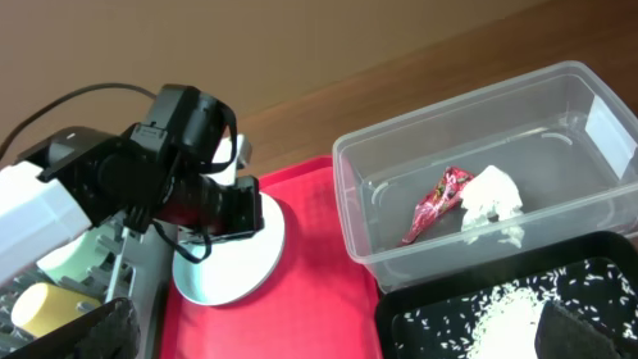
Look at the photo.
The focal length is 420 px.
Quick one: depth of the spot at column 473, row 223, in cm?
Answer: Approx. 48.7cm.
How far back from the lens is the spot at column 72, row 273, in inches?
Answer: Approx. 24.8in.
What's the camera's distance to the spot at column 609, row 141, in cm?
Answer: Approx. 44.6cm.
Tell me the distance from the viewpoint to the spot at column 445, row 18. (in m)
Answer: Approx. 0.697m.
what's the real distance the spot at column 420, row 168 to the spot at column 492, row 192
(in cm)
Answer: Approx. 11.9cm.
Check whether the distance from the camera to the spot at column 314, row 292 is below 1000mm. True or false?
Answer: True.
